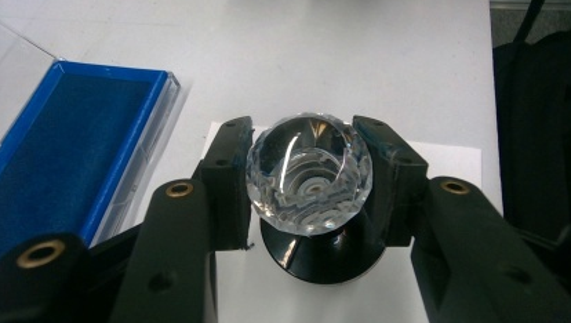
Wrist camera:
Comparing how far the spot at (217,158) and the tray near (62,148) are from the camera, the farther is the tray near (62,148).
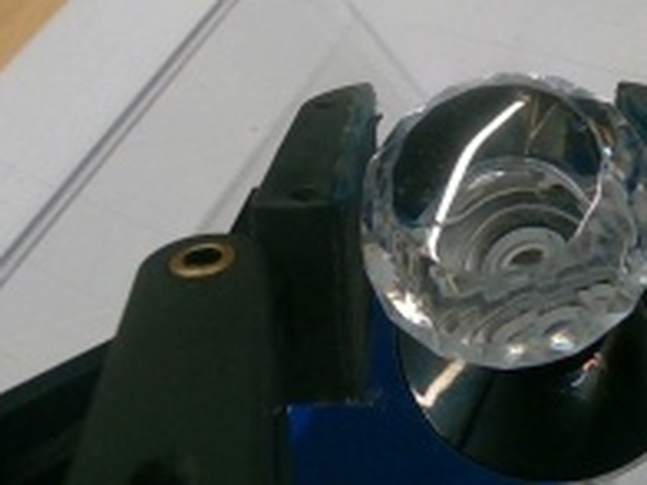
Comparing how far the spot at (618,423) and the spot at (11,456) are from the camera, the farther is the spot at (618,423).
